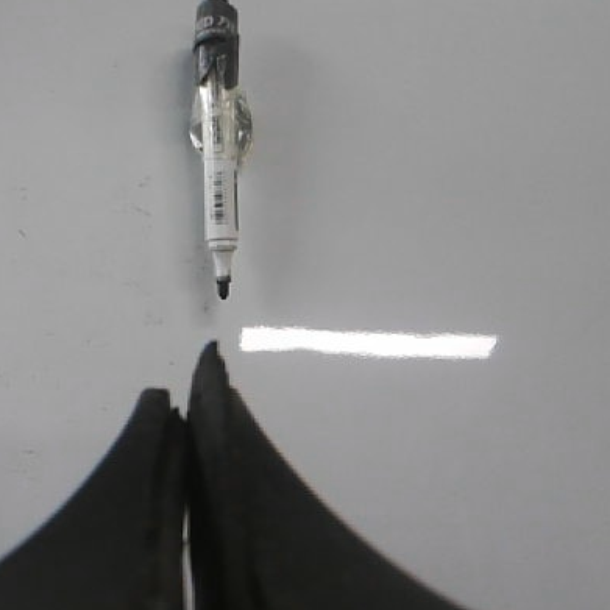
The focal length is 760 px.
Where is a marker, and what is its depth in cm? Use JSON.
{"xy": [220, 114], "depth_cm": 34.7}
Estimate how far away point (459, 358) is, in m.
0.353
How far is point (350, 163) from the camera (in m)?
0.367
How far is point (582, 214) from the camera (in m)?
0.364
